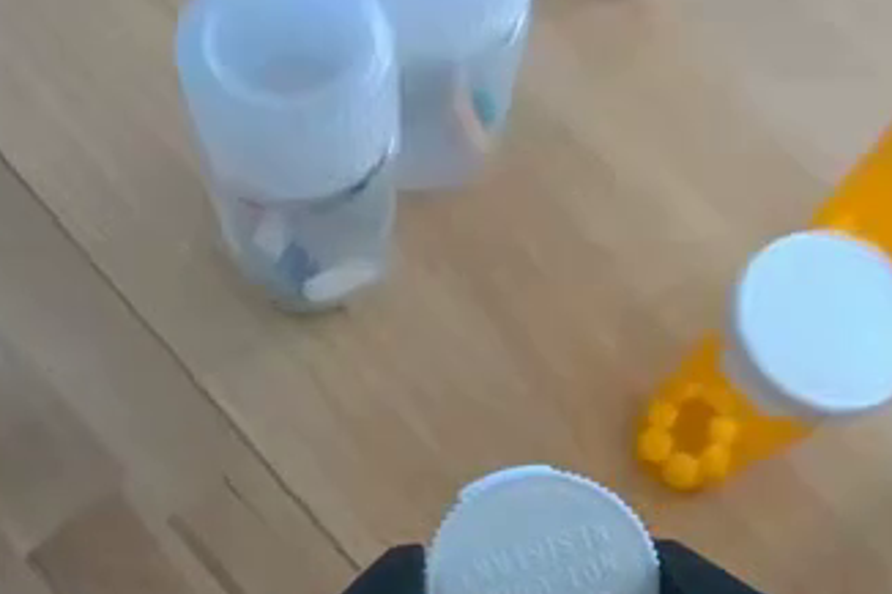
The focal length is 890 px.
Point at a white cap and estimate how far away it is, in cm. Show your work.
Location: (540, 551)
Endpoints: (428, 588), (658, 588)
Size in pixels = 658 − 428 = 230 px
Real size ≈ 2.5 cm
Depth = focal length × real size / size in pixels = 890 × 2.5 / 230 = 9.7 cm
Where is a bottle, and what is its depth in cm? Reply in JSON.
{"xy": [808, 362], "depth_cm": 12.3}
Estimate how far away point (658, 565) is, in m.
0.097
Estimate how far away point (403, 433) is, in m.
0.172
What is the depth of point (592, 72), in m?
0.197
